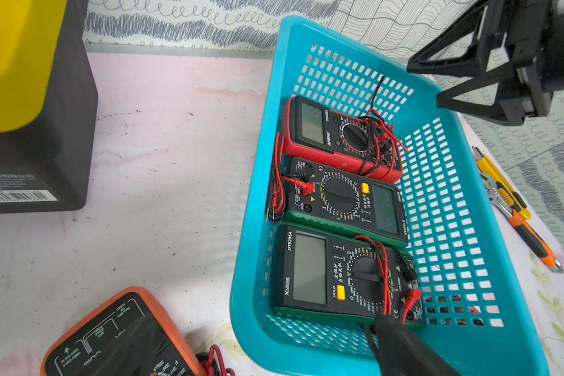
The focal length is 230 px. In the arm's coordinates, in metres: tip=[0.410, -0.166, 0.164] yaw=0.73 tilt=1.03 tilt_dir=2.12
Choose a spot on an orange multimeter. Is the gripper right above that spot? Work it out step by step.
Orange multimeter: pixel (179, 373)
Spot straight below the gripper: (245, 333)
Offset right in the image: about -0.034 m
Offset up in the image: about -0.021 m
Image right, in the arm's axes = (cos(yaw), sin(yaw)) = (cos(0.73), sin(0.73)) = (0.745, 0.667)
Image up, in the arm's axes = (-sin(yaw), cos(yaw)) = (-0.667, 0.745)
Move = offset right * image right + offset up * image up = -0.034 * (0.745, 0.667) + (-0.021) * (-0.667, 0.745) = (-0.011, -0.038) m
Goal = tip + move = (0.410, -0.166) + (-0.011, -0.038) = (0.399, -0.204) m
Length of the move = sqrt((-0.011)^2 + (-0.038)^2) = 0.040 m
Lined up (within 0.02 m)? 0.040 >= 0.02, so no
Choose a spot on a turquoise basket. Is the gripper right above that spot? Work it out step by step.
Turquoise basket: pixel (481, 331)
Spot straight below the gripper: (245, 333)
Offset right in the image: about 0.234 m
Offset up in the image: about 0.004 m
Image right, in the arm's axes = (cos(yaw), sin(yaw)) = (cos(0.73), sin(0.73)) = (0.745, 0.667)
Image up, in the arm's axes = (-sin(yaw), cos(yaw)) = (-0.667, 0.745)
Move = offset right * image right + offset up * image up = 0.234 * (0.745, 0.667) + 0.004 * (-0.667, 0.745) = (0.172, 0.159) m
Goal = tip + move = (0.410, -0.166) + (0.172, 0.159) = (0.582, -0.007) m
Length of the move = sqrt(0.172^2 + 0.159^2) = 0.234 m
Lined up (within 0.02 m)? 0.234 >= 0.02, so no
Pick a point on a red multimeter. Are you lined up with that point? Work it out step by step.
Red multimeter: pixel (324, 135)
Spot straight below the gripper: (245, 333)
Offset right in the image: about 0.112 m
Offset up in the image: about 0.224 m
Image right, in the arm's axes = (cos(yaw), sin(yaw)) = (cos(0.73), sin(0.73)) = (0.745, 0.667)
Image up, in the arm's axes = (-sin(yaw), cos(yaw)) = (-0.667, 0.745)
Move = offset right * image right + offset up * image up = 0.112 * (0.745, 0.667) + 0.224 * (-0.667, 0.745) = (-0.066, 0.242) m
Goal = tip + move = (0.410, -0.166) + (-0.066, 0.242) = (0.344, 0.076) m
Length of the move = sqrt((-0.066)^2 + 0.242^2) = 0.251 m
Lined up (within 0.02 m)? 0.251 >= 0.02, so no
